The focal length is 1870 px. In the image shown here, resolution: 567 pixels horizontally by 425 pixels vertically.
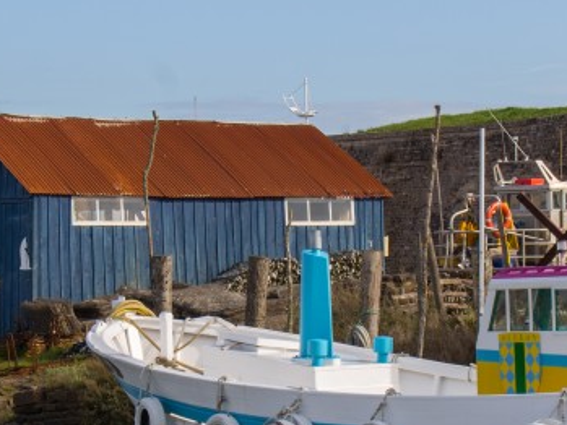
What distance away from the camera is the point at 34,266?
30295 mm

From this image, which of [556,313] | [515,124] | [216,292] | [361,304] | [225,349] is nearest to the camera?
[556,313]

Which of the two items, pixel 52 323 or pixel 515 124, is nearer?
pixel 52 323

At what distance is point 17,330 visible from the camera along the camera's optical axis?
29.9m

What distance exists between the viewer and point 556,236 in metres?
17.8

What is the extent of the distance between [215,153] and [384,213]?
4.30m

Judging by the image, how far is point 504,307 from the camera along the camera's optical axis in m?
17.5

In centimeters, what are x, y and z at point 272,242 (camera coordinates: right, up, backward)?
(-20, -54, -3330)

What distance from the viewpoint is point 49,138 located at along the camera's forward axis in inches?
1274

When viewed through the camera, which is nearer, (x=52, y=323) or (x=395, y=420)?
(x=395, y=420)

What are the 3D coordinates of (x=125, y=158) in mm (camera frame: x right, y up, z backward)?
(-2740, 944, -32542)

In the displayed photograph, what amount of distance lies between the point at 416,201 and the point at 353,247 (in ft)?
20.2

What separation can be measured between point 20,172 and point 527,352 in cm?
1501

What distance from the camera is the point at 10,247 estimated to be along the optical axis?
3070cm

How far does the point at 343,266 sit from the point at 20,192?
18.9ft

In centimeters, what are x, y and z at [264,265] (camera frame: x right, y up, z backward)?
(-26, -71, -2497)

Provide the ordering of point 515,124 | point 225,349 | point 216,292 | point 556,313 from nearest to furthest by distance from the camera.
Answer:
point 556,313 → point 225,349 → point 216,292 → point 515,124

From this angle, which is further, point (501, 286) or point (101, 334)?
point (101, 334)

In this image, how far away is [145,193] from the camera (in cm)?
2877

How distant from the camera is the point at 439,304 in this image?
26418 millimetres

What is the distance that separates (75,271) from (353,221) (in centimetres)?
576

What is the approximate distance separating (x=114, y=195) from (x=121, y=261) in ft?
3.68

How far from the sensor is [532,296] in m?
17.2
